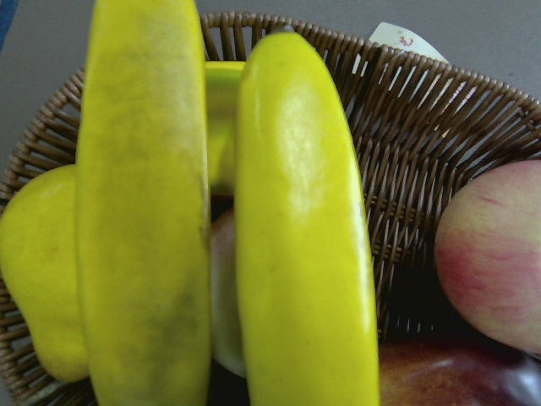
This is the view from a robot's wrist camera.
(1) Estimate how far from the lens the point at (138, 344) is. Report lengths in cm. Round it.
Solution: Around 11 cm.
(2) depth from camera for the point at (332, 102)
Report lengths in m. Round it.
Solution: Its depth is about 0.10 m.
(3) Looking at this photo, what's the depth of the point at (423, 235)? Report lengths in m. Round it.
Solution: Maybe 0.22 m.
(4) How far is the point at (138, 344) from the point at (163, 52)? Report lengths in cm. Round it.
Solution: Close to 8 cm.
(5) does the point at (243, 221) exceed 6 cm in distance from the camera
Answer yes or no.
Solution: yes
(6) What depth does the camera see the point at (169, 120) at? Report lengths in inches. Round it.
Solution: Depth: 4 in.
